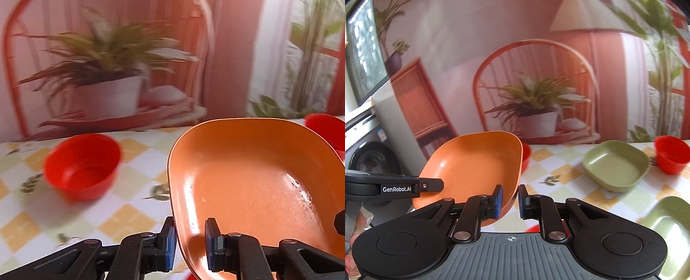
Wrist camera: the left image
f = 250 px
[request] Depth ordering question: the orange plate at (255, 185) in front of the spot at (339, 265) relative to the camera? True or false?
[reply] False.
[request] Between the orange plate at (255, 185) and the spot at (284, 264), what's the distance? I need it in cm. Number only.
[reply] 10.8
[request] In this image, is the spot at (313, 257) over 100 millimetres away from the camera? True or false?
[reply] False.
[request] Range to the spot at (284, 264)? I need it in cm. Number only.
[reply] 7.8
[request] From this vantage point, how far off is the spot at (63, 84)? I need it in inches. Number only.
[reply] 18.2
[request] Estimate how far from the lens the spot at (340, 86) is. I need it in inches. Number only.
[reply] 25.3
